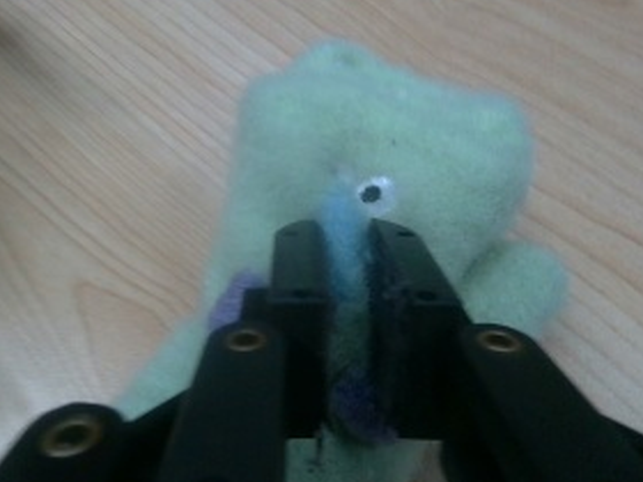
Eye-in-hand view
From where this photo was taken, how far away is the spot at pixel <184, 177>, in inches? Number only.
6.3

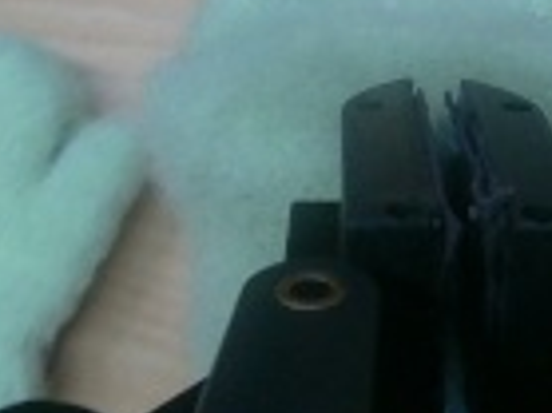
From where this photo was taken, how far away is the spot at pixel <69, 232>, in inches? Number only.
7.4

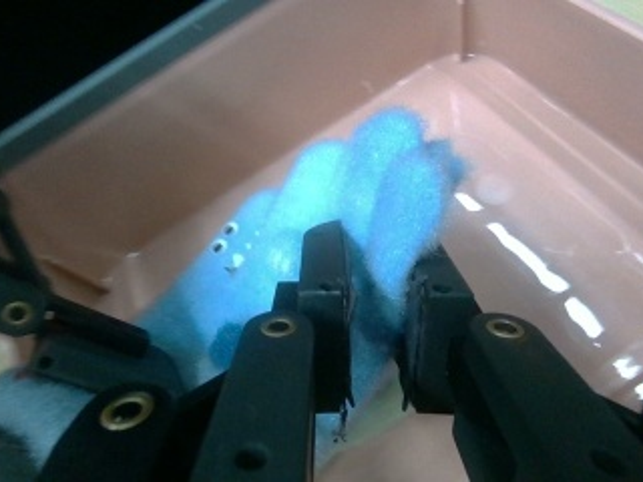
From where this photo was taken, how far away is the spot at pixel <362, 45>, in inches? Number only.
8.2

